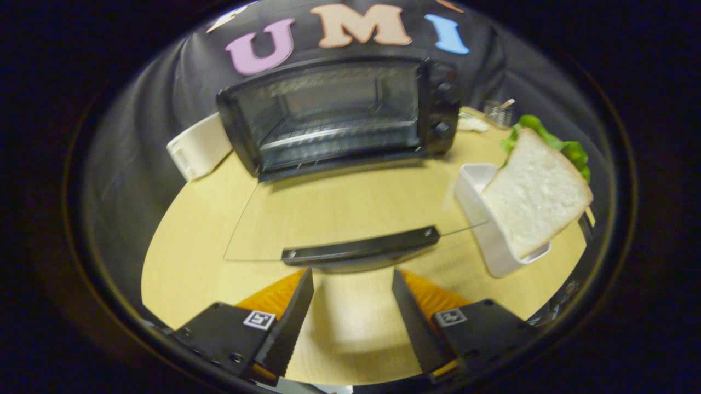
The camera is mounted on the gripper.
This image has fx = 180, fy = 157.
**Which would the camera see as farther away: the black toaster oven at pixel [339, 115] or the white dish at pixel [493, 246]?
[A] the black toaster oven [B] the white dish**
A

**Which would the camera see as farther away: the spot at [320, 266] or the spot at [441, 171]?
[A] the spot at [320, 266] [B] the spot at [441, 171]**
B

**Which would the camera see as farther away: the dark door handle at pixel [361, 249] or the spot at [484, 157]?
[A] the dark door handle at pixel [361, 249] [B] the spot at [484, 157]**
B

